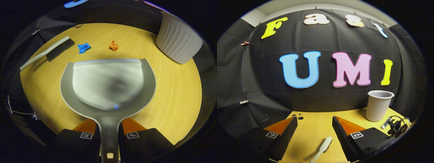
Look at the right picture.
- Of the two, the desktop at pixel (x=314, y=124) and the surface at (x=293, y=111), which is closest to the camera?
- The desktop at pixel (x=314, y=124).
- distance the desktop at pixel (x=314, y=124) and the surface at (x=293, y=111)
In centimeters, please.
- 28.4 cm.
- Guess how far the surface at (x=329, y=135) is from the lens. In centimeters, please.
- 35.0 cm.
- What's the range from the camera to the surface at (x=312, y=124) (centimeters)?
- 46.5 cm.
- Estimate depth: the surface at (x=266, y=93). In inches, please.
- 19.9 in.
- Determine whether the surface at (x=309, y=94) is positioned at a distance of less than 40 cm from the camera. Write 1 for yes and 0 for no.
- 0
